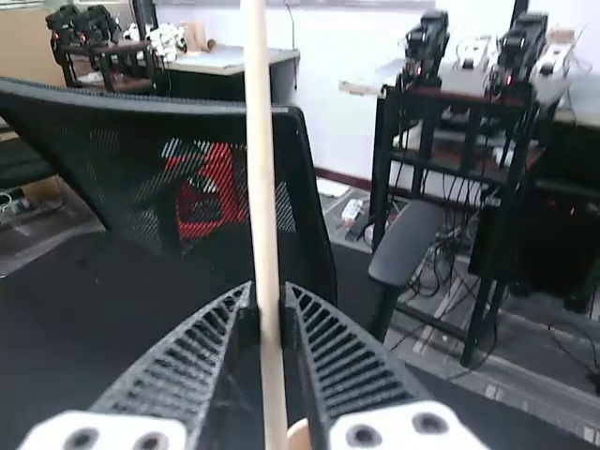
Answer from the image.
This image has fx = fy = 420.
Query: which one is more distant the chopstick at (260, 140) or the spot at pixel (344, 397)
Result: The farther one is the chopstick at (260, 140).
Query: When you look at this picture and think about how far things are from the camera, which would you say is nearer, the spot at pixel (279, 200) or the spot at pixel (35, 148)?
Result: The spot at pixel (279, 200), it seems.
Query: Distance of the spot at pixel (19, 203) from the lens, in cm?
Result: 208.4 cm.
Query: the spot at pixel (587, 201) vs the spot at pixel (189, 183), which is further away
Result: It would be the spot at pixel (587, 201).
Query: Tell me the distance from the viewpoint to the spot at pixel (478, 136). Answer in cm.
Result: I'd say 111.6 cm.
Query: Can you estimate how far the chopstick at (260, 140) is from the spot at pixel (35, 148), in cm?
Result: Straight line: 53.5 cm.
